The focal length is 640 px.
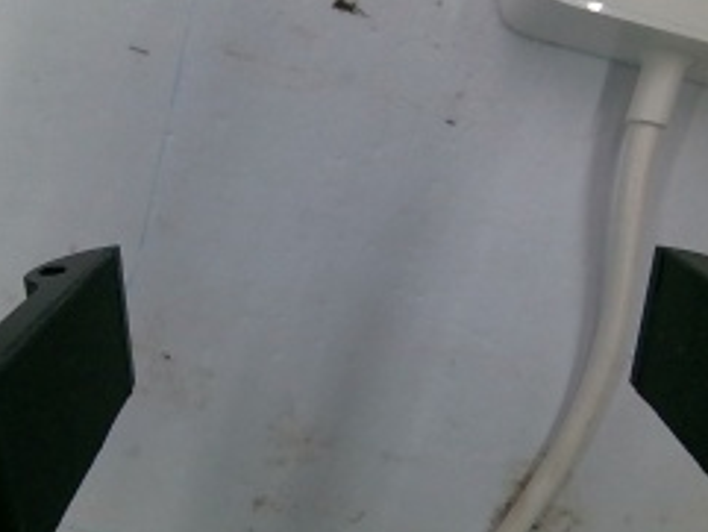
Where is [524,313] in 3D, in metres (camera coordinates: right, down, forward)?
(0.049, 0.014, 0.186)

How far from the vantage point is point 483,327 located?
186 mm

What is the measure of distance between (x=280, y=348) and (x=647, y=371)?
0.344ft

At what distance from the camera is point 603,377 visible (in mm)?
181

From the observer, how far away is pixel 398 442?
7.48 inches

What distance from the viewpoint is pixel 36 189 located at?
17.9 cm

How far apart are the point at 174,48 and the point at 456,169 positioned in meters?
0.085

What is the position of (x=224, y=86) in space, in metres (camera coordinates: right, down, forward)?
(-0.036, -0.050, 0.176)

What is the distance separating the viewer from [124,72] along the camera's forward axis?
17.5cm

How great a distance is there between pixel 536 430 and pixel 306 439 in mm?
68

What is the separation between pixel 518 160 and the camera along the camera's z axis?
0.592 feet

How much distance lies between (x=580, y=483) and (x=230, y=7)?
0.171 metres

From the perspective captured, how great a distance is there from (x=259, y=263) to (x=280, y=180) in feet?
0.079

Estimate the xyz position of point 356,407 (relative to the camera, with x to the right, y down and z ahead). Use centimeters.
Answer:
(0.1, 4.2, 18.8)

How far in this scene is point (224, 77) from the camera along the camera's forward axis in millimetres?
176

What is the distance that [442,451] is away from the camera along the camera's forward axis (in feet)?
0.625

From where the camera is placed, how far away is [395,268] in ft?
0.602

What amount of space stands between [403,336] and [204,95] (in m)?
0.089
